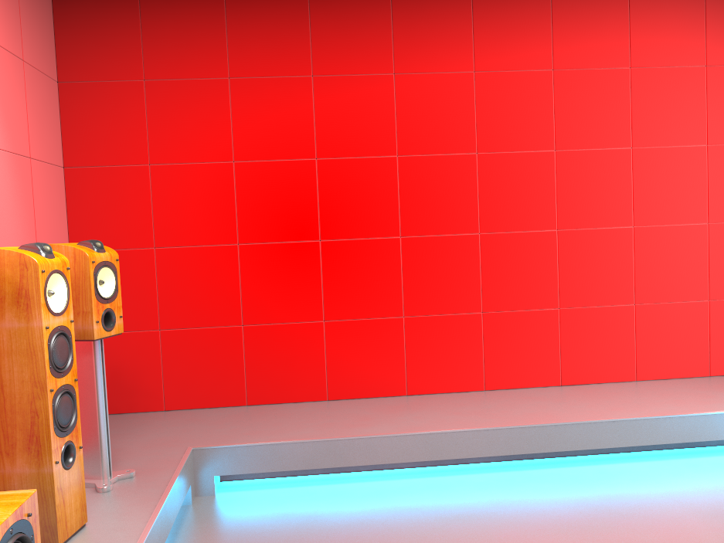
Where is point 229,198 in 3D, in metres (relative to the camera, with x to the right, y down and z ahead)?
(-0.81, -0.44, 4.15)

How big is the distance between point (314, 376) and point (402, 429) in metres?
0.86

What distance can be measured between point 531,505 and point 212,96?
2877 mm

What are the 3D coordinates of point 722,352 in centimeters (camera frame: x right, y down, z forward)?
(235, 53, 448)

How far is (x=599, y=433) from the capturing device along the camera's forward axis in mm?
3599

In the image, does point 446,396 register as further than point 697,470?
Yes

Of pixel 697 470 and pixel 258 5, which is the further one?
pixel 258 5

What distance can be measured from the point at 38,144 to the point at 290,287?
5.27 feet

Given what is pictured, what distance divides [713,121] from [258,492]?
359 cm

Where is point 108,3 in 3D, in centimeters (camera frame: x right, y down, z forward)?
(-149, -158, 403)

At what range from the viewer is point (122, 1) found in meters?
4.04

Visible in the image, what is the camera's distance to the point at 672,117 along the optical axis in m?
4.37

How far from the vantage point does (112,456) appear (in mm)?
3343

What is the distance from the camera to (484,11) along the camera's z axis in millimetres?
4231

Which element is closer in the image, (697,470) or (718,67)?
(697,470)

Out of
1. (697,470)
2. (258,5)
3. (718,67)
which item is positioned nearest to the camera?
(697,470)

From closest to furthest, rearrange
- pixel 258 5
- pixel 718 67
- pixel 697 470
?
pixel 697 470, pixel 258 5, pixel 718 67

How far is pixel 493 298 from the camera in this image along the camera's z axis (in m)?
4.33

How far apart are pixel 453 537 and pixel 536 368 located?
176cm

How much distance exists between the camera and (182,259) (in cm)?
415

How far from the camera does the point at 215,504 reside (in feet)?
10.9

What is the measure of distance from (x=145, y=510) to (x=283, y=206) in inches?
81.0

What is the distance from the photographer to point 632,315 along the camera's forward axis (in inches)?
174
